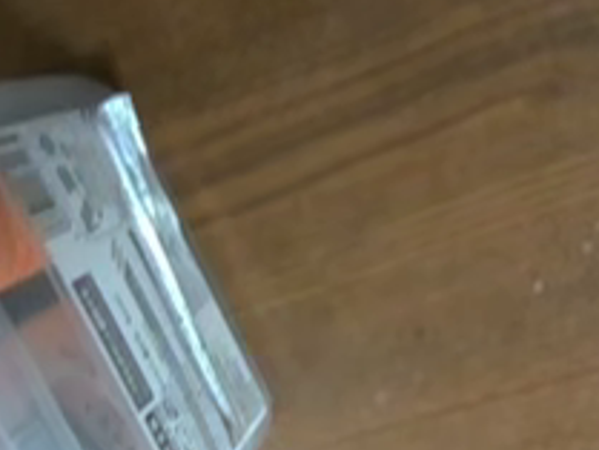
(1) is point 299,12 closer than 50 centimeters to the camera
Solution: Yes
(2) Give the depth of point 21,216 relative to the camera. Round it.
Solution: About 20 centimeters from the camera.
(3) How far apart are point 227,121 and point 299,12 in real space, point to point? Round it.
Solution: 3 centimeters or so.
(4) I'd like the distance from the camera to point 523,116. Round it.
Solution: Roughly 23 centimeters from the viewpoint.
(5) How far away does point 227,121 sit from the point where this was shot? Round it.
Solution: Depth: 26 centimeters.
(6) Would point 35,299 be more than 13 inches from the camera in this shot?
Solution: No
